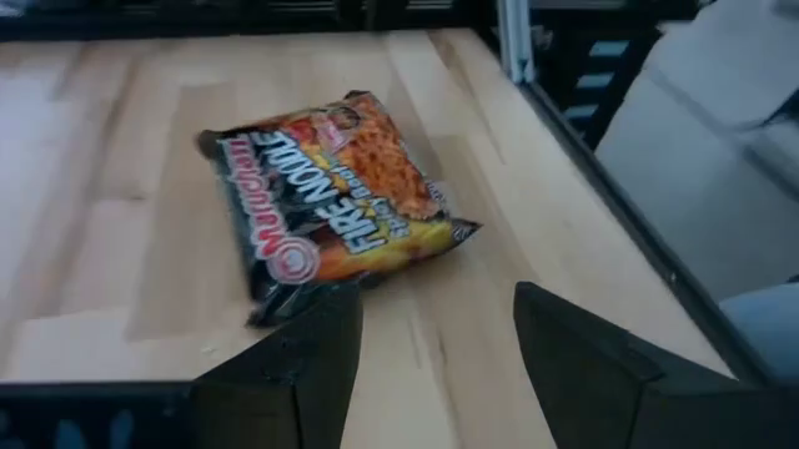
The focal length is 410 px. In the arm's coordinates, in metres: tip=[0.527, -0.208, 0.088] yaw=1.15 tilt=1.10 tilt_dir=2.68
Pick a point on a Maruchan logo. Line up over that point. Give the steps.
Maruchan logo: at (287, 251)
Going straight down, the gripper lands at: (413, 408)
Offset right in the picture ≈ -0.061 m
Offset up in the picture ≈ 0.060 m
Picture right, in the arm's axes = (cos(yaw), sin(yaw)) = (cos(1.15), sin(1.15)) = (0.408, 0.913)
Picture up, in the arm's axes = (-sin(yaw), cos(yaw)) = (-0.913, 0.408)
Move = offset right * picture right + offset up * picture up = -0.061 * (0.408, 0.913) + 0.060 * (-0.913, 0.408) = (-0.080, -0.031) m
Target = tip + move = (0.527, -0.208) + (-0.080, -0.031) = (0.447, -0.239) m
Length of the move = sqrt((-0.080)^2 + (-0.031)^2) = 0.086 m
Lined up before the move (within 0.02 m)? 0.086 >= 0.02, so no
